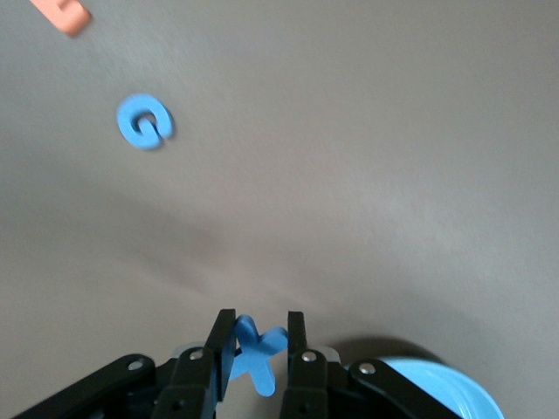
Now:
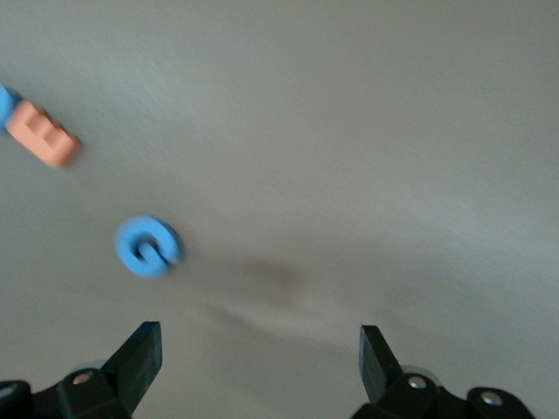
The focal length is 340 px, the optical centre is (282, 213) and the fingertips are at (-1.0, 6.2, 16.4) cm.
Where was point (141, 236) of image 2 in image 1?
[143, 113]
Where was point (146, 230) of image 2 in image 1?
[148, 108]
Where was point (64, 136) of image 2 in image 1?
[78, 7]
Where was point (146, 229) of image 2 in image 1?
[148, 107]
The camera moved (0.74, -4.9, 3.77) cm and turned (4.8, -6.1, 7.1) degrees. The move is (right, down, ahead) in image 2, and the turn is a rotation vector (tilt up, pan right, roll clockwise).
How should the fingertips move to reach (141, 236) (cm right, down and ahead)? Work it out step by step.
Same point in image 1: (143, 113)
Lens distortion: small
Corrected for the turn = (143, 113) rotated by (-4.8, 6.1, -7.1) degrees = (177, 161)
Parallax in y = 161 - 236 = -75 px
Pixels from centre = 161 - 213 = -52 px
Depth = (focal length * move down - pixels from centre * move ahead) / parallax = (340 * (-4.9) - (-52) * 3.77) / (-75) = (-1666 - (-196.04)) / (-75) = -1469.96 / (-75) = 19.6 cm
Right of the camera = (x - centre x) * depth / focal length = (141 - 282) * 19.6 / 340 = -8.1 cm
Down from the camera = (y - centre y) * depth / focal length = (236 - 213) * 19.6 / 340 = 1.3 cm
Offset = (right, down, depth) - fingertips = (-8.1, 1.3, 19.6) - (-1.0, 6.2, 16.4) = (-7.1, -4.9, 3.2) cm
Between the fingers? no
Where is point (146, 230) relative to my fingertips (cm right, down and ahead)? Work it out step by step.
Same point in image 1: (148, 108)
Lens distortion: small
Corrected for the turn = (148, 108) rotated by (-4.8, 6.1, -7.1) degrees = (181, 156)
Parallax in y = 156 - 230 = -74 px
Pixels from centre = 156 - 213 = -57 px
Depth = (focal length * move down - pixels from centre * move ahead) / parallax = (340 * (-4.9) - (-57) * 3.77) / (-74) = (-1666 - (-214.89)) / (-74) = -1451.11 / (-74) = 19.6 cm
Right of the camera = (x - centre x) * depth / focal length = (146 - 282) * 19.6 / 340 = -7.8 cm
Down from the camera = (y - centre y) * depth / focal length = (230 - 213) * 19.6 / 340 = 1.0 cm
Offset = (right, down, depth) - fingertips = (-7.8, 1.0, 19.6) - (-1.0, 6.2, 16.4) = (-6.8, -5.2, 3.2) cm
Between the fingers? no
